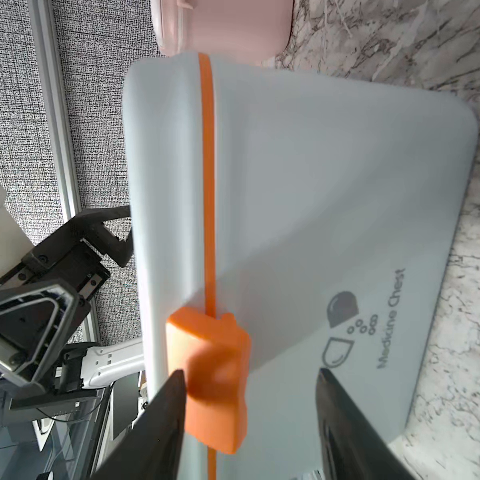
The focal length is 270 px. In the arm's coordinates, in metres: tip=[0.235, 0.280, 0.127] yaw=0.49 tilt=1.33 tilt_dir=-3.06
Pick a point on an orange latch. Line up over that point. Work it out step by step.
Orange latch: pixel (211, 357)
Where the gripper would land: (253, 386)
Gap right in the image ≈ 0.003 m
Gap up in the image ≈ 0.013 m
Image right, in the arm's axes = (cos(yaw), sin(yaw)) = (cos(0.49), sin(0.49)) = (0.882, 0.471)
Image up, in the arm's axes = (-sin(yaw), cos(yaw)) = (-0.471, 0.882)
Move = gap right * image right + gap up * image up = 0.003 * (0.882, 0.471) + 0.013 * (-0.471, 0.882) = (-0.003, 0.013) m
Target = tip + move = (0.235, 0.280) + (-0.003, 0.013) = (0.232, 0.293) m
Length of the move = sqrt((-0.003)^2 + 0.013^2) = 0.013 m
Lined up before moving (within 0.02 m)? 0.013 < 0.02, so yes
